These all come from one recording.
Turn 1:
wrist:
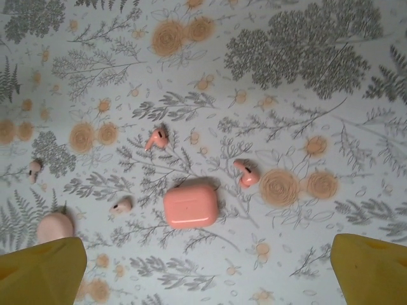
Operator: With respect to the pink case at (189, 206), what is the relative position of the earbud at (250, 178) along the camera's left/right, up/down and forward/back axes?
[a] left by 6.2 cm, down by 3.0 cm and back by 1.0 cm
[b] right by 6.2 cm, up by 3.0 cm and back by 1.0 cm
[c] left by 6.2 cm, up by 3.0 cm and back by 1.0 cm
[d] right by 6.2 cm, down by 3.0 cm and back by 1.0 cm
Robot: b
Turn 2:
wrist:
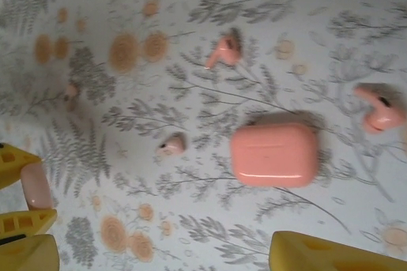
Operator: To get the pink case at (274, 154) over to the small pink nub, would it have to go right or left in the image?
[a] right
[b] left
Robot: b
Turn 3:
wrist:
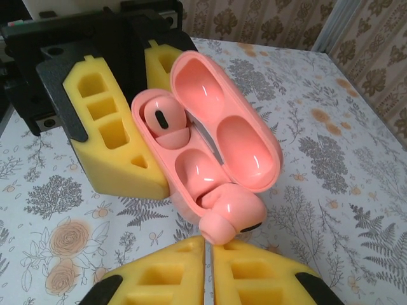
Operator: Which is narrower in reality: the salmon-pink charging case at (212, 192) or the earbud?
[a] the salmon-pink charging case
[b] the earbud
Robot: b
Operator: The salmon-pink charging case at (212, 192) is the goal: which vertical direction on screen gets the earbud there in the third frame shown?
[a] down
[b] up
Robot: a
